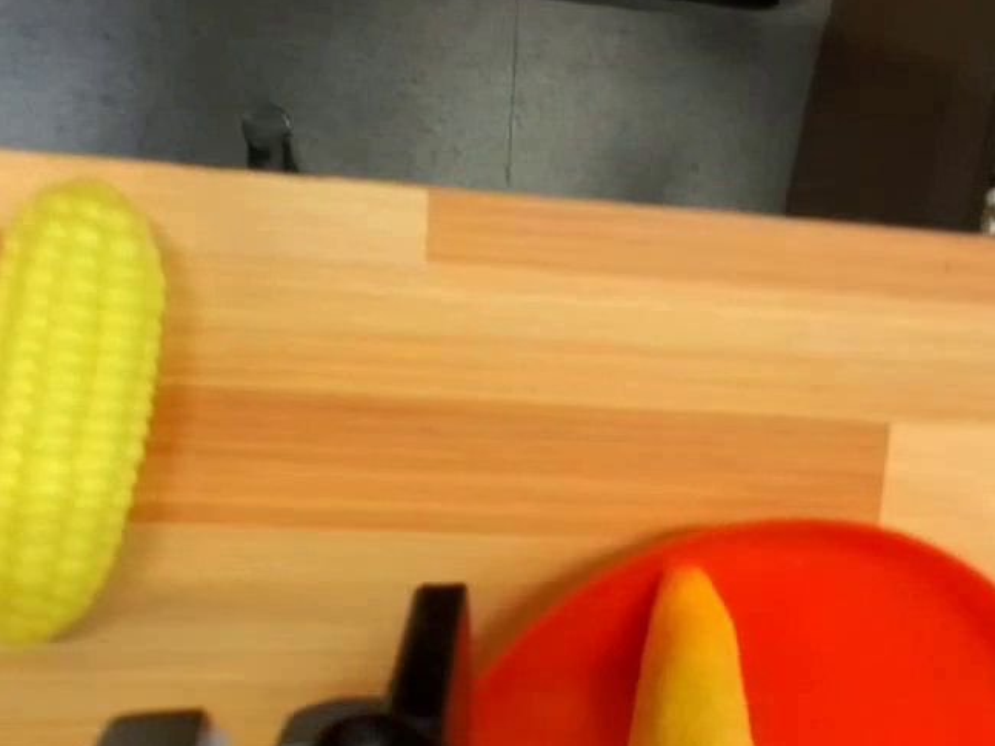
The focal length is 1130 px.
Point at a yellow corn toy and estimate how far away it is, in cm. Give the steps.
Position in the image: (59, 411)
Opposite edges: (22, 643), (93, 181)
Size in pixels = √((93 - 22)² + (643 - 181)²) = 467 px
Physical size ≈ 9.4 cm
Depth = focal length × physical size / size in pixels = 1130 × 9.4 / 467 = 22.7 cm
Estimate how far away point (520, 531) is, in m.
0.266
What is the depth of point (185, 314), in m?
0.243
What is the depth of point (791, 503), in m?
0.278
